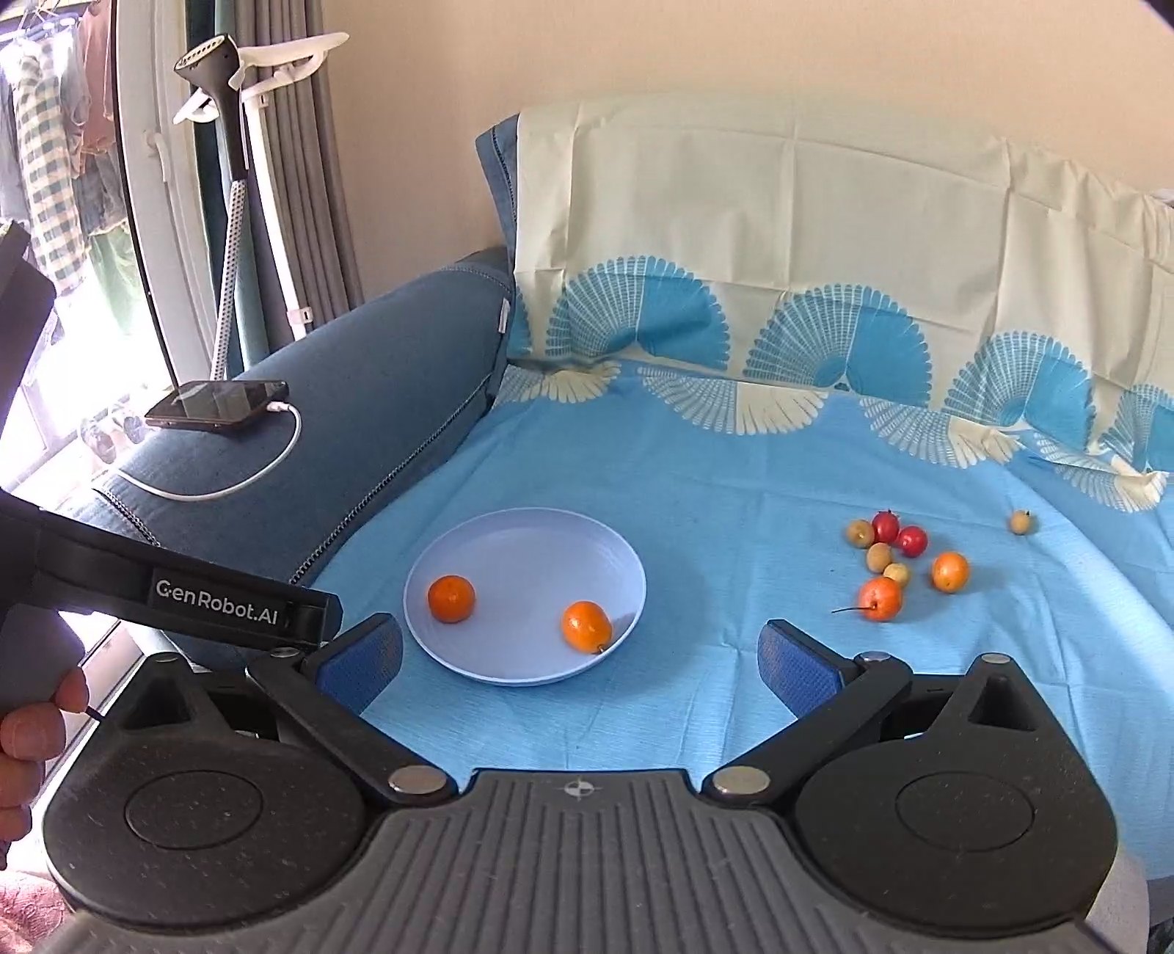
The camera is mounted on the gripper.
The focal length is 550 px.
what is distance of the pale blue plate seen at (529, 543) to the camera Approximately 50.6 centimetres.
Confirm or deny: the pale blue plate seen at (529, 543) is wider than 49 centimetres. No.
